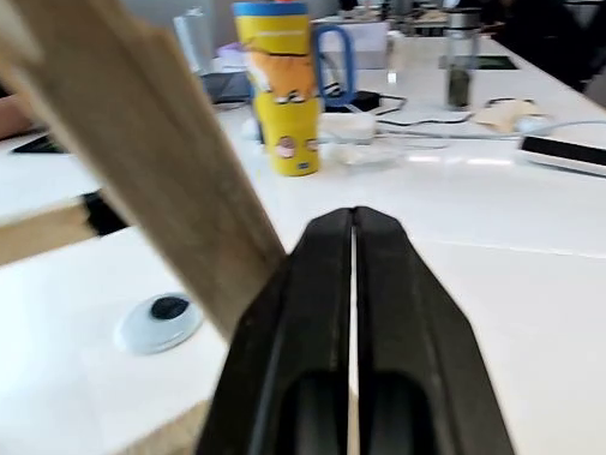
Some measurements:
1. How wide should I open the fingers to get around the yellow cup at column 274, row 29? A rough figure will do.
8 centimetres
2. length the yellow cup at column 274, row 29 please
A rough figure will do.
20 centimetres
